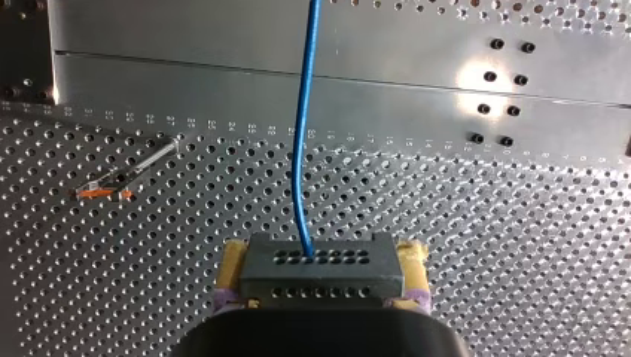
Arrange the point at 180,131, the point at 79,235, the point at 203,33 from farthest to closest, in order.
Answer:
the point at 79,235
the point at 180,131
the point at 203,33

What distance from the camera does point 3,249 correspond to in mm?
485

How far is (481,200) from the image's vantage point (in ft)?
1.555

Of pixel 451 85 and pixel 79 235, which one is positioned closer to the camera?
pixel 451 85

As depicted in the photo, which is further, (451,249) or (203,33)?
(451,249)

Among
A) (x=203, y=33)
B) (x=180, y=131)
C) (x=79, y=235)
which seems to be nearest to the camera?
(x=203, y=33)

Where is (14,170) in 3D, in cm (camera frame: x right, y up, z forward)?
(-31.1, 2.1, 46.1)

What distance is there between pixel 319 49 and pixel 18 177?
1.090 feet

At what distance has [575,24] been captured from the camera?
0.421m

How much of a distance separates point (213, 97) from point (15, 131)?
201 millimetres

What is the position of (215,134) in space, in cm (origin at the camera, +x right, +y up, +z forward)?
(-10.3, 5.7, 45.0)

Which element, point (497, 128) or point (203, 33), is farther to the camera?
point (497, 128)

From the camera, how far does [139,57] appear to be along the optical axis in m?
0.426

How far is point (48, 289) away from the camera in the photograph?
19.68 inches

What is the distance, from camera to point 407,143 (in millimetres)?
455

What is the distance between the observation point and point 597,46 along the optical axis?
428mm

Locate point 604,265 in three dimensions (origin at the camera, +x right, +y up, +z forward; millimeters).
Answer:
(319, -83, 499)

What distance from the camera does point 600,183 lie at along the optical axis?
1.541 ft

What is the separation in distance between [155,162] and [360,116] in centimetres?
21.4

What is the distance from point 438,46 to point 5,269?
1.682 feet

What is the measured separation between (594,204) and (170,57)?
458 mm

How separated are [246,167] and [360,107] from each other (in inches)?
5.16

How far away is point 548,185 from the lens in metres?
0.470
